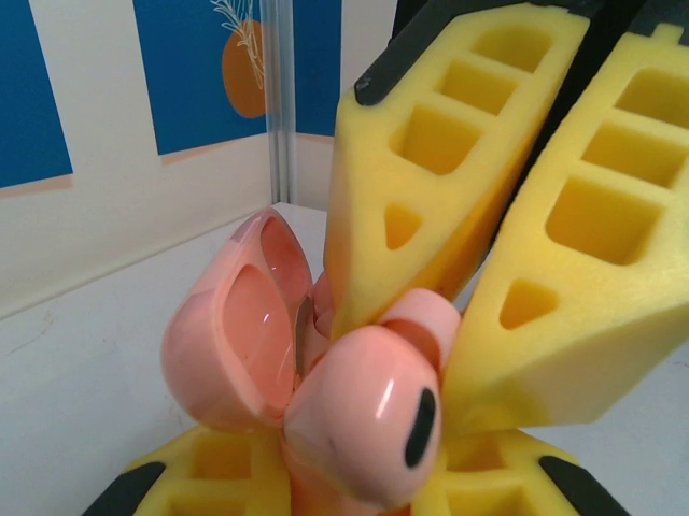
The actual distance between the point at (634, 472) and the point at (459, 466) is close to 12.3 in.
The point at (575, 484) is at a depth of 2.4 in.
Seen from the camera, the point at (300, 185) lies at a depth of 34.0 in.
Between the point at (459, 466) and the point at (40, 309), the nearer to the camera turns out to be the point at (459, 466).
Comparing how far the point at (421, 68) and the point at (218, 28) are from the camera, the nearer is the point at (421, 68).
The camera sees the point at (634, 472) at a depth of 11.6 in.
